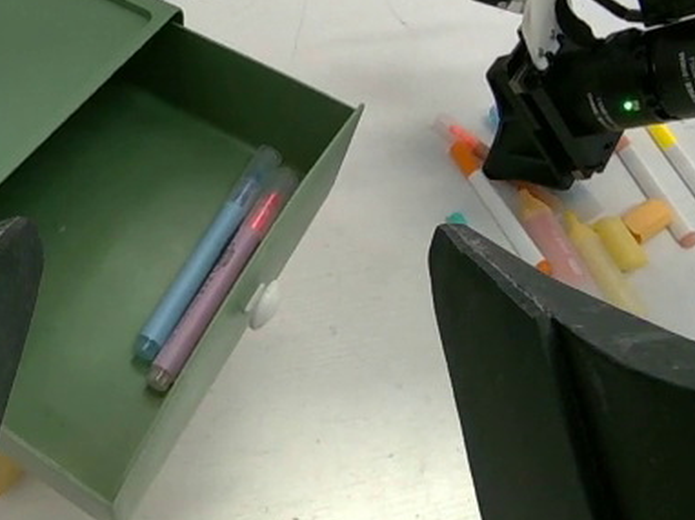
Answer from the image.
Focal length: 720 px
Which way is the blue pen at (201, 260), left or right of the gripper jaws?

That's left.

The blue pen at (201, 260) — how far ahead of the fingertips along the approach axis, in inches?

The blue pen at (201, 260) is 3.2 inches ahead.

